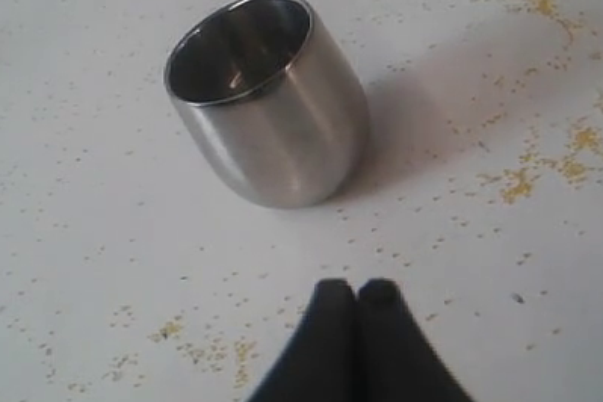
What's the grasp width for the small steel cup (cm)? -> 7.0
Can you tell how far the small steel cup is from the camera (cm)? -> 27.9
